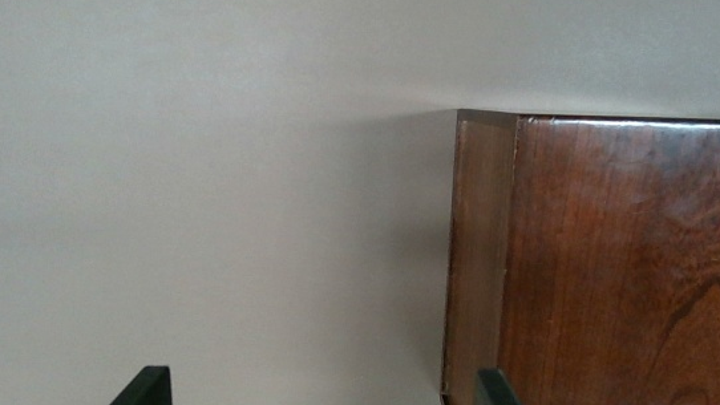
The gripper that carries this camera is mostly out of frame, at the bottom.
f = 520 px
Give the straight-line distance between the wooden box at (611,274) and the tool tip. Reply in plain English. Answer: The separation between the fingertips and the wooden box at (611,274) measures 0.290 m.
